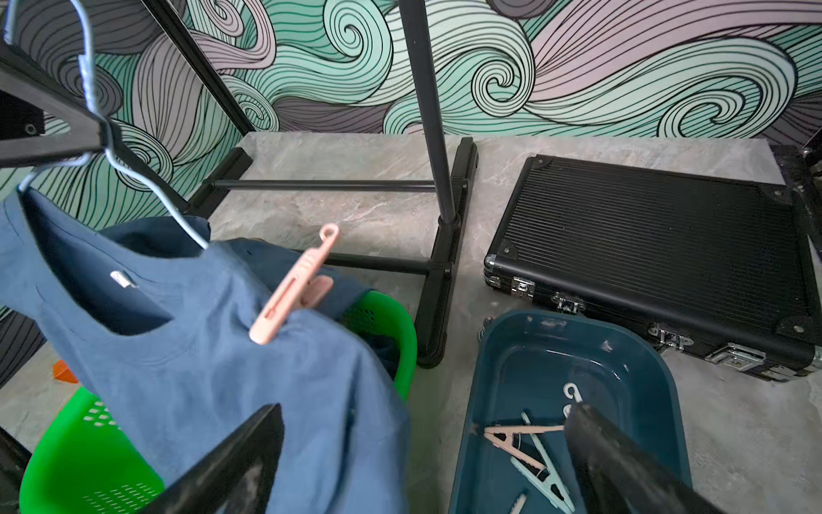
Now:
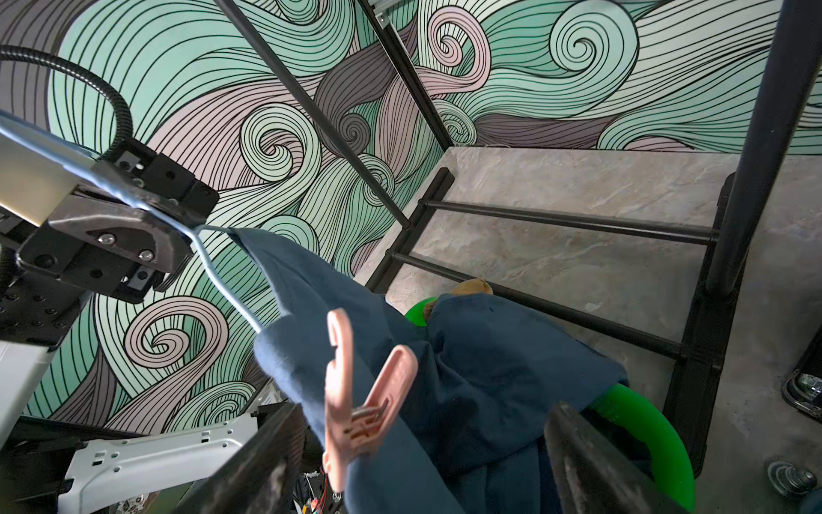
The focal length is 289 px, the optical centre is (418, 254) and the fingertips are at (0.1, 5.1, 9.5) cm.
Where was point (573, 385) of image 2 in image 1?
[335, 298]
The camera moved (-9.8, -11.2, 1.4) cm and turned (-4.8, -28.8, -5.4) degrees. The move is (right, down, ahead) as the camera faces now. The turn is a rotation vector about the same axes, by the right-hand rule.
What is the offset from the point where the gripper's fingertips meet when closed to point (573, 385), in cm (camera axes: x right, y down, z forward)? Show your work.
Match in image 1: (335, 298)
Lens distortion: small
With the camera's turn undone = (335, 298) rotated by (4.8, 28.8, 5.4) degrees = (481, 272)
Parallax in y = 272 - 385 = -113 px
Pixels from centre = 272 - 254 = 18 px
Depth = (focal length × move down - pixels from centre × move ahead) / parallax = (289 × (-11.2) - 18 × 1.4) / (-113) = (-3236.8 - 25.2) / (-113) = -3262 / (-113) = 28.9 cm
Right of the camera ≈ 15.5 cm
Down from the camera ≈ 12.2 cm
From the fingertips = (right, down, depth) - fingertips = (15.5, 12.2, 28.9) - (0.1, 5.1, 9.5) = (15.4, 7.1, 19.4) cm
Between the fingers? no
